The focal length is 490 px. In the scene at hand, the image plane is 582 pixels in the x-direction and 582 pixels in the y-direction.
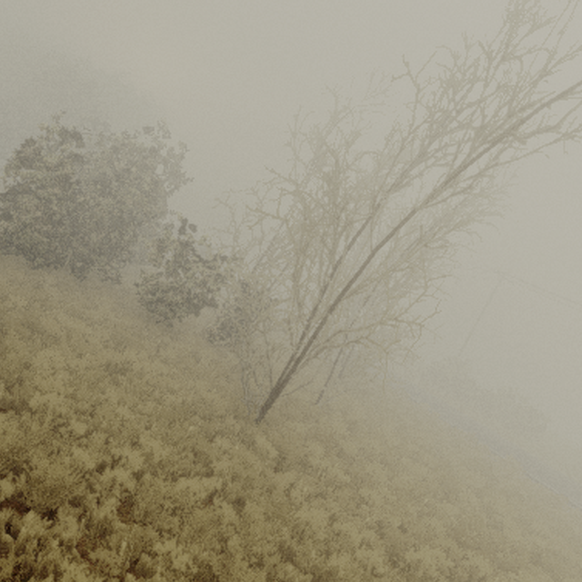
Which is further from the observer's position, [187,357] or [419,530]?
[187,357]

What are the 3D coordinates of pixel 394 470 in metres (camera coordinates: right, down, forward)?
(2.83, 5.00, 13.75)

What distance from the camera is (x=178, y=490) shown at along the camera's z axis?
23.2ft

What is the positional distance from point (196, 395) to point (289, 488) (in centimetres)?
327

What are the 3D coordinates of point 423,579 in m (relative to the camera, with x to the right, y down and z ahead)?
(2.23, 4.93, 8.39)

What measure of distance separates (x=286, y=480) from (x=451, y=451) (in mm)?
11738

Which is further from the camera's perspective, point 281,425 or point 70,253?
point 70,253

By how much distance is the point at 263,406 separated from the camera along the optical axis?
41.3 ft

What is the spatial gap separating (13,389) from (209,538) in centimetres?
410

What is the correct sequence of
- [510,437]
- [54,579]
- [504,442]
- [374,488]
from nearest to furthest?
[54,579] → [374,488] → [504,442] → [510,437]

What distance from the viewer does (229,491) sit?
817 cm

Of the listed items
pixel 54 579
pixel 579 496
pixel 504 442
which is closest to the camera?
pixel 54 579

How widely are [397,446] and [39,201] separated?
46.6 ft

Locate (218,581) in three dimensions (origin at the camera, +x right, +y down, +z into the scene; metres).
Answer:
(-0.92, 3.63, 5.98)

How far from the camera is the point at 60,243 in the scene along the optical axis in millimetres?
17401

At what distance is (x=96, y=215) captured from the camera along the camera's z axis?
1749 centimetres

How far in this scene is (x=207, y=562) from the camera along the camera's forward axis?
6.20 metres

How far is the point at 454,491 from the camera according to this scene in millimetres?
14299

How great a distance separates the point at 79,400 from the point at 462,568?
25.6 feet

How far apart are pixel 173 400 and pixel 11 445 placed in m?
4.42

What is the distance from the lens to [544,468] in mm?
27105

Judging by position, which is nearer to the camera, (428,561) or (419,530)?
(428,561)
